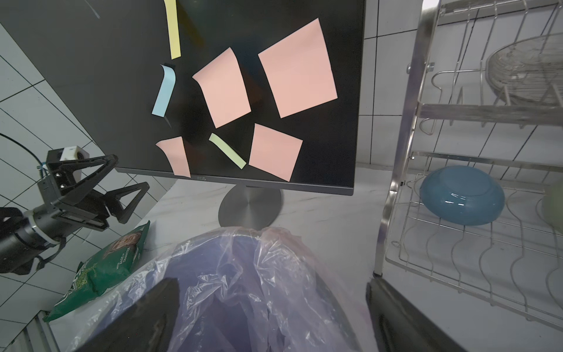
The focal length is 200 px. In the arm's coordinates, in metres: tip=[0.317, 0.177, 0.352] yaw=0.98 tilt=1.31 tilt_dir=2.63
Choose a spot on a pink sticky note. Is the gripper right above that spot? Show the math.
Pink sticky note: at (220, 77)
Spot straight below the gripper: (305, 331)
Gap right in the image ≈ -0.072 m
Gap up in the image ≈ 0.256 m
Image right, in the arm's axes = (cos(yaw), sin(yaw)) = (cos(0.98), sin(0.98)) = (0.557, 0.830)
Image up, in the arm's axes = (-sin(yaw), cos(yaw)) = (-0.830, 0.557)
Move = gap right × image right + gap up × image up = -0.072 × (0.557, 0.830) + 0.256 × (-0.830, 0.557) = (-0.253, 0.083) m
Target = tip + move = (0.317, 0.177) + (-0.253, 0.083) = (0.064, 0.260) m
Distance to move = √((-0.253)² + 0.083²) = 0.266 m
Lined up (within 0.02 m)? 0.266 ≥ 0.02, so no
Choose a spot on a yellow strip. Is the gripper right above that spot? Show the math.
Yellow strip: at (169, 18)
Spot straight below the gripper: (305, 331)
Gap right in the image ≈ -0.111 m
Gap up in the image ≈ 0.276 m
Image right, in the arm's axes = (cos(yaw), sin(yaw)) = (cos(0.98), sin(0.98)) = (0.557, 0.830)
Image up, in the arm's axes = (-sin(yaw), cos(yaw)) = (-0.830, 0.557)
Move = gap right × image right + gap up × image up = -0.111 × (0.557, 0.830) + 0.276 × (-0.830, 0.557) = (-0.291, 0.062) m
Target = tip + move = (0.317, 0.177) + (-0.291, 0.062) = (0.026, 0.239) m
Distance to move = √((-0.291)² + 0.062²) = 0.298 m
Lined up (within 0.02 m)? 0.298 ≥ 0.02, so no
